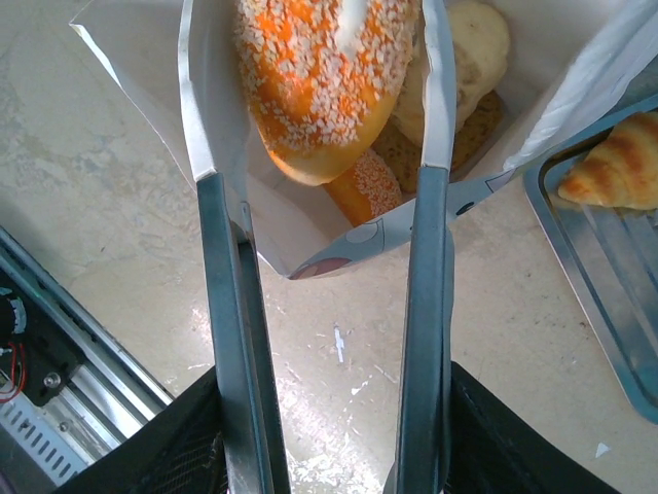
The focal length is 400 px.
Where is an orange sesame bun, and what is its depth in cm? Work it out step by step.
Position in the image: (319, 73)
Opposite edges: (244, 93), (399, 93)
Span in pixels = 399 − 244 = 155 px
Actual span ≈ 4.8 cm
Depth = focal length × actual span ÷ span in pixels = 400 × 4.8 ÷ 155 = 12.4 cm
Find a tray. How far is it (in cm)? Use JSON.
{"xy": [560, 247], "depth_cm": 35.3}
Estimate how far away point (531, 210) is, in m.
0.361
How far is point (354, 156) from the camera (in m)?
0.130
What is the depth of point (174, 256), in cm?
40.6
